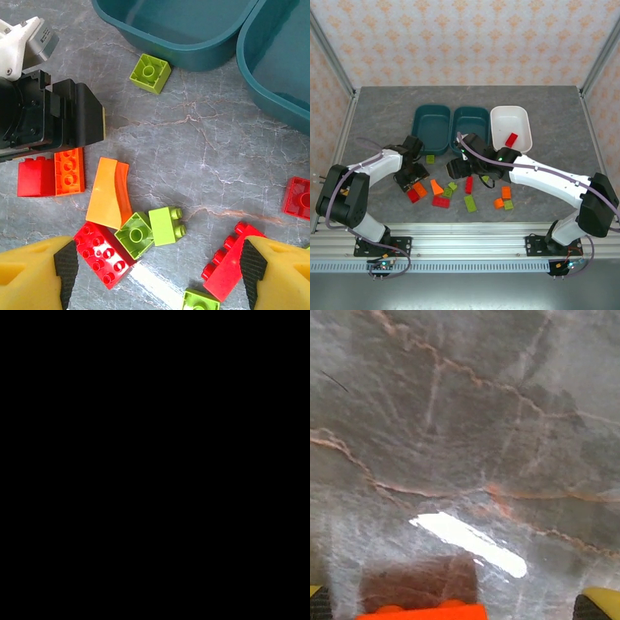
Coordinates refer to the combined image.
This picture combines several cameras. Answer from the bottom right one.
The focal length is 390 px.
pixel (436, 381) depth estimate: 3 inches
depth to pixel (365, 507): 3 inches
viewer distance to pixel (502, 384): 3 inches
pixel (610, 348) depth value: 3 inches
